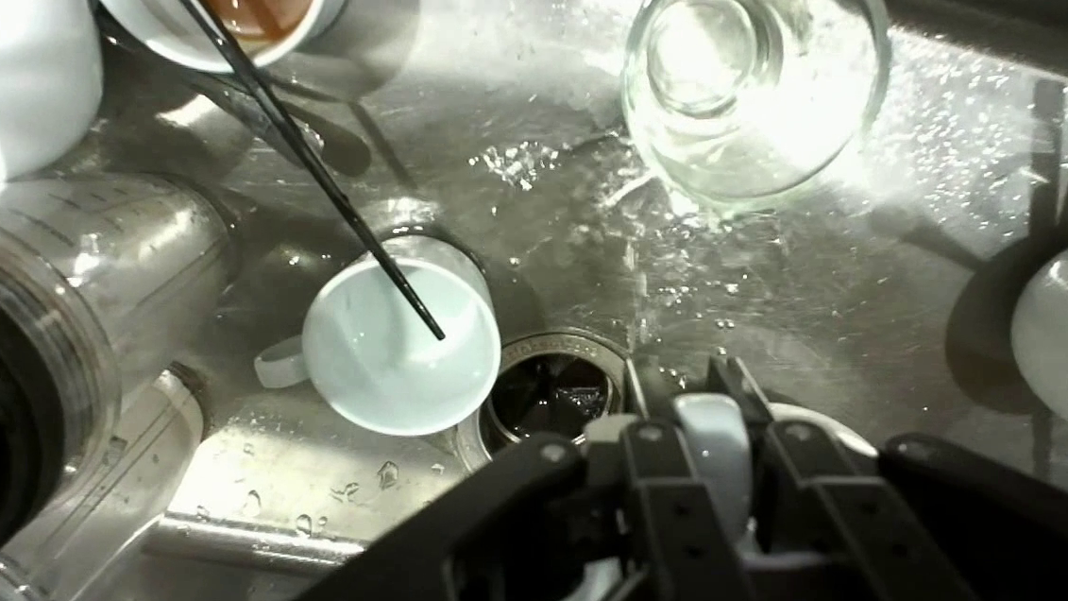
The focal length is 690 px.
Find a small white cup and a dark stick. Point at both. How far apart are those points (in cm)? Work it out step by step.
Small white cup: pixel (398, 379), depth ≈ 32.3 cm
Dark stick: pixel (217, 34), depth ≈ 25.0 cm
Gap in the image plane ≈ 13.7 cm
Depth gap = 32.3 - 25.0 = 7.3 cm
Total distance = √(gap in the image plane² + depth gap²) = √(13.7² + 7.3²) = 15.5 cm
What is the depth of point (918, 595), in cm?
7.9
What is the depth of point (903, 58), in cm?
33.2
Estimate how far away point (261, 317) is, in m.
0.376
